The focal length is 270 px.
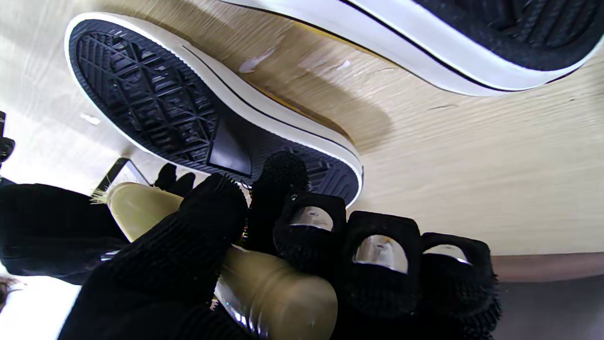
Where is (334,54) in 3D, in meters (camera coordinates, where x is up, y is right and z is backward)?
(0.078, 0.022, -0.189)

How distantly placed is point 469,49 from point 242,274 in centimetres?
10.8

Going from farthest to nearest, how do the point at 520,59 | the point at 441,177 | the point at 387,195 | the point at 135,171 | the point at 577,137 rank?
the point at 135,171, the point at 387,195, the point at 441,177, the point at 577,137, the point at 520,59

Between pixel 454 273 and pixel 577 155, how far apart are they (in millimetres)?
211

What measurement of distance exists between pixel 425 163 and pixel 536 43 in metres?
0.163

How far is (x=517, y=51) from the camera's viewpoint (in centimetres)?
9.8

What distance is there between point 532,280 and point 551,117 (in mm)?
241

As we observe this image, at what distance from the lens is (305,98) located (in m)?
0.226

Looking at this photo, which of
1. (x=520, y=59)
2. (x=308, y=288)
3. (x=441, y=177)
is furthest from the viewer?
(x=441, y=177)

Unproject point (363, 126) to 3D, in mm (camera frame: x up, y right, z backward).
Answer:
(36, 52, -237)

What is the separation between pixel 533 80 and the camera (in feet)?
0.341

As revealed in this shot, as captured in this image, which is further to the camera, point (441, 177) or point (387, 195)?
point (387, 195)

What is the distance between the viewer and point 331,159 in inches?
7.85

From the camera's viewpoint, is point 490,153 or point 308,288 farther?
point 490,153

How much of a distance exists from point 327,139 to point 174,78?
4.42 inches

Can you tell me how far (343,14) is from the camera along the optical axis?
105mm

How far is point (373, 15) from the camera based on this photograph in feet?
0.333

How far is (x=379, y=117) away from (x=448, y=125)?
0.170 ft

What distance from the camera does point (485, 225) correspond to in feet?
1.005

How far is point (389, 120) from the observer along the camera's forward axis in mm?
223

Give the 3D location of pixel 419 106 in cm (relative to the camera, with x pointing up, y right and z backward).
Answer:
(4.6, 8.7, -20.4)

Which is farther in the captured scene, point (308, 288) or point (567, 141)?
point (567, 141)

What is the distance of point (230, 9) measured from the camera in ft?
0.596
